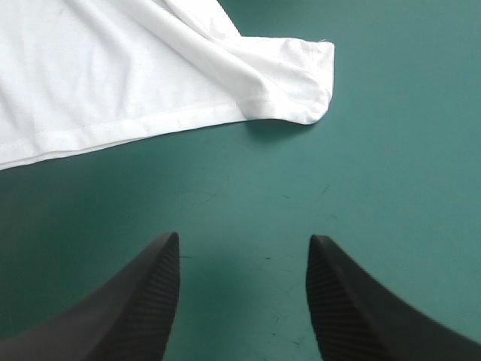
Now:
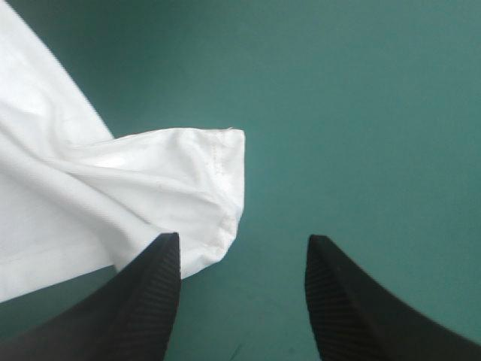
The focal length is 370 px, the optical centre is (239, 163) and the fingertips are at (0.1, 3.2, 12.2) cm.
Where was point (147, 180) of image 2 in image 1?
[272, 59]
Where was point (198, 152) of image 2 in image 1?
[302, 54]
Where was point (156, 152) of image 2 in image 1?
[275, 48]
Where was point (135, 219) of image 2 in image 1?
[265, 79]
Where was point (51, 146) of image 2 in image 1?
[213, 33]
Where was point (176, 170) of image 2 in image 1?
[289, 59]
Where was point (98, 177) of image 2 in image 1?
[241, 53]
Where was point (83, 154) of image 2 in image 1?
[231, 40]
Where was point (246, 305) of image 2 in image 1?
[333, 156]
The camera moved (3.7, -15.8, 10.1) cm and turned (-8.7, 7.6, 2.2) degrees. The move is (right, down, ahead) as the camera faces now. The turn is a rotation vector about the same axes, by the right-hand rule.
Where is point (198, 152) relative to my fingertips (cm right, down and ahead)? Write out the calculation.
Same point in image 1: (302, 54)
Lens distortion: small
With the camera's turn undone = (302, 54) rotated by (8.7, -7.6, -2.2) degrees = (249, -10)
Parallax in y = -10 - 152 = -162 px
Pixels from centre = -10 - 163 = -173 px
Depth = (focal length · move down - pixels from centre · move ahead) / parallax = (370 · (-15.8) - (-173) · 10.1) / (-162) = (-5846 - (-1747.3)) / (-162) = -4098.7 / (-162) = 25.3 cm
Right of the camera = (x - centre x) · depth / focal length = (198 - 239) · 25.3 / 370 = -2.8 cm
Down from the camera = (y - centre y) · depth / focal length = (152 - 163) · 25.3 / 370 = -0.8 cm
Offset = (right, down, depth) - fingertips = (-2.8, -0.8, 25.3) - (0.1, 3.2, 12.2) = (-2.9, -4.0, 13.1) cm
Between the fingers? no
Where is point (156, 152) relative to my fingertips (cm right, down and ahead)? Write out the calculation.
Same point in image 1: (275, 48)
Lens distortion: small
With the camera's turn undone = (275, 48) rotated by (8.7, -7.6, -2.2) degrees = (221, -17)
Parallax in y = -17 - 152 = -169 px
Pixels from centre = -17 - 163 = -180 px
Depth = (focal length · move down - pixels from centre · move ahead) / parallax = (370 · (-15.8) - (-180) · 10.1) / (-169) = (-5846 - (-1818)) / (-169) = -4028 / (-169) = 23.8 cm
Right of the camera = (x - centre x) · depth / focal length = (156 - 239) · 23.8 / 370 = -5.3 cm
Down from the camera = (y - centre y) · depth / focal length = (152 - 163) · 23.8 / 370 = -0.7 cm
Offset = (right, down, depth) - fingertips = (-5.3, -0.7, 23.8) - (0.1, 3.2, 12.2) = (-5.4, -3.9, 11.6) cm
Between the fingers? no
